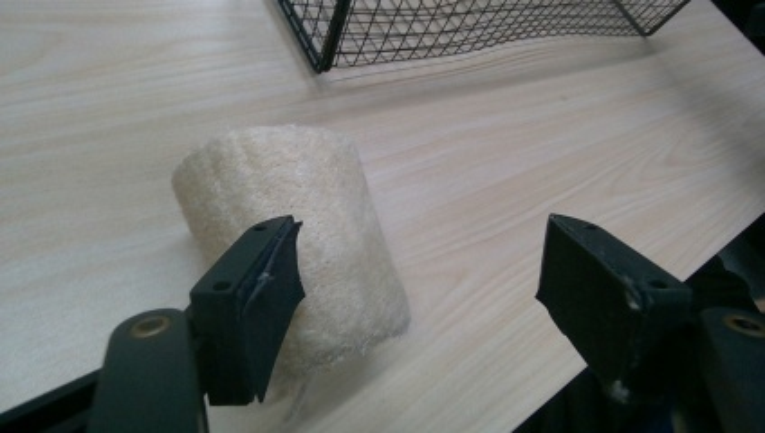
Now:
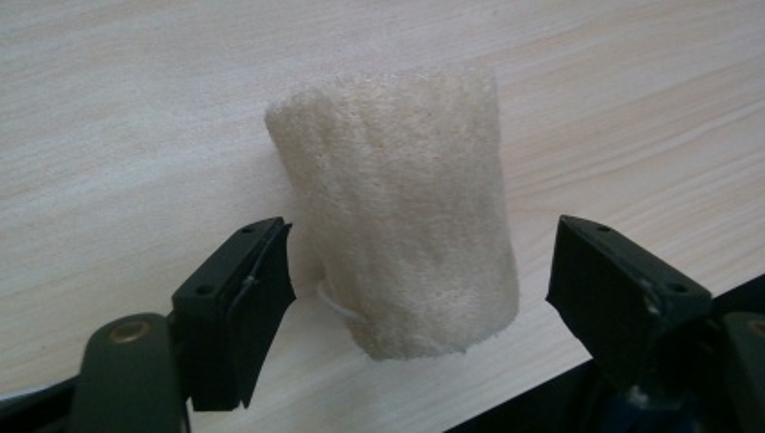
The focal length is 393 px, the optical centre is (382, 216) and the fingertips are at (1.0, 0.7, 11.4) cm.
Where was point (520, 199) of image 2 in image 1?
[416, 267]
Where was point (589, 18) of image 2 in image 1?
[435, 137]
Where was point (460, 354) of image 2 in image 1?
out of view
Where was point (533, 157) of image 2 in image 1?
[417, 232]
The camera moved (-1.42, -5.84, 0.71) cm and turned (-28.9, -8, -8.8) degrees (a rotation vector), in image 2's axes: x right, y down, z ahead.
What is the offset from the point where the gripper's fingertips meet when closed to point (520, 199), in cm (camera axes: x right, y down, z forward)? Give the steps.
Same point in image 1: (416, 267)
Lens distortion: small
Without the rotation = (416, 267) rotated by (28.9, 8, 8.8) degrees = (485, 70)
Disparity in y = 70 - 199 = -129 px
Pixels from centre = 70 - 216 = -146 px
Depth = (focal length * move down - pixels from centre * move ahead) / disparity = (393 * (-5.84) - (-146) * 0.71) / (-129) = (-2295.12 - (-103.66)) / (-129) = -2191.46 / (-129) = 17.0 cm
Right of the camera = (x - centre x) * depth / focal length = (520 - 382) * 17.0 / 393 = 6.0 cm
Down from the camera = (y - centre y) * depth / focal length = (199 - 216) * 17.0 / 393 = -0.7 cm
Offset = (right, down, depth) - fingertips = (6.0, -0.7, 17.0) - (1.0, 0.7, 11.4) = (5.0, -1.4, 5.6) cm
Would closing now pinch that exact spot? no
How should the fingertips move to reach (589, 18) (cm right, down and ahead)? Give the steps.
Same point in image 1: (435, 137)
Lens distortion: small
Without the rotation = (435, 137) rotated by (28.9, 8, 8.8) degrees = (551, -106)
Disparity in y = -106 - 18 = -124 px
Pixels from centre = -106 - 216 = -322 px
Depth = (focal length * move down - pixels from centre * move ahead) / disparity = (393 * (-5.84) - (-322) * 0.71) / (-124) = (-2295.12 - (-228.62)) / (-124) = -2066.5 / (-124) = 16.7 cm
Right of the camera = (x - centre x) * depth / focal length = (589 - 382) * 16.7 / 393 = 8.8 cm
Down from the camera = (y - centre y) * depth / focal length = (18 - 216) * 16.7 / 393 = -8.4 cm
Offset = (right, down, depth) - fingertips = (8.8, -8.4, 16.7) - (1.0, 0.7, 11.4) = (7.8, -9.1, 5.3) cm
Would closing now pinch that exact spot? no
